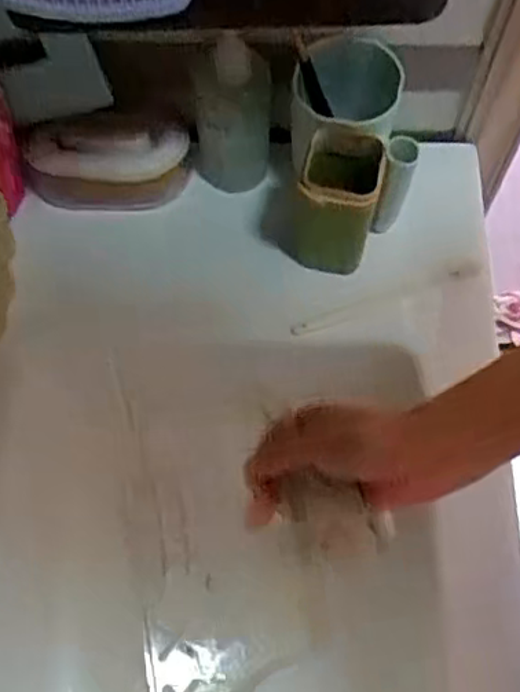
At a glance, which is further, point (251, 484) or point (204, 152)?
point (204, 152)

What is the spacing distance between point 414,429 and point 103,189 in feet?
1.090

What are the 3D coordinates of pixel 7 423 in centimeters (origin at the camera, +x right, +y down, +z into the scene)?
(-20.3, 6.2, 62.5)

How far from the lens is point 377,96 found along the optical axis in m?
0.639

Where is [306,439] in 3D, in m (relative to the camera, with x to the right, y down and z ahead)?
(0.029, 0.058, 0.478)

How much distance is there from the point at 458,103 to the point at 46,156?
33.5 centimetres

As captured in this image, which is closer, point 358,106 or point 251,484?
point 251,484

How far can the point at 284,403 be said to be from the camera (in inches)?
24.58

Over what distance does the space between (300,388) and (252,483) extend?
14.3 centimetres

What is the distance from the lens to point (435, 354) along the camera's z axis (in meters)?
0.615

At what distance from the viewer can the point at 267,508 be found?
1.640ft

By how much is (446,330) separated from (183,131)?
260 millimetres

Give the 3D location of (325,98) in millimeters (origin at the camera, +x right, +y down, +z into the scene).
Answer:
(52, -194, 629)

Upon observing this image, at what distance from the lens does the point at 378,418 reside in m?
0.463

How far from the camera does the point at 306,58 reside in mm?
583

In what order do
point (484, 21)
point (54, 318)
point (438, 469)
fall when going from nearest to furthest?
point (438, 469)
point (484, 21)
point (54, 318)

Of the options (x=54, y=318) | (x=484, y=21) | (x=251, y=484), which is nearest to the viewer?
(x=251, y=484)

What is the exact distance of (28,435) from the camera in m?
0.630

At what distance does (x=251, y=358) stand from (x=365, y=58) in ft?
0.791

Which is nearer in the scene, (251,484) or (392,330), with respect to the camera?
(251,484)

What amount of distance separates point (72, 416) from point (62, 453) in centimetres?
3.5

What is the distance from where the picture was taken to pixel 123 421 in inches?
24.75

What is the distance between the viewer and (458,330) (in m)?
0.614
